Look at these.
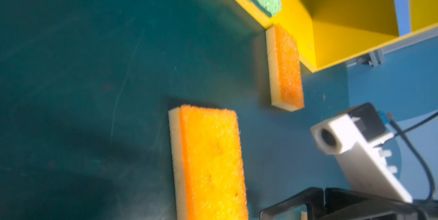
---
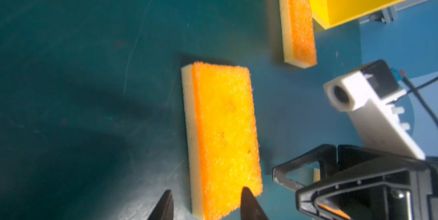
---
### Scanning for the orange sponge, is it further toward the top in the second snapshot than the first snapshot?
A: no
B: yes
B

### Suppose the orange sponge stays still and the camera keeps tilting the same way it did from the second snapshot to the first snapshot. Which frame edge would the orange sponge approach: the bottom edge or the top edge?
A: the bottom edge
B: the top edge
A

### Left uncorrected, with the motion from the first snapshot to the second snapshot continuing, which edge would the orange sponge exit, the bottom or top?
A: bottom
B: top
B

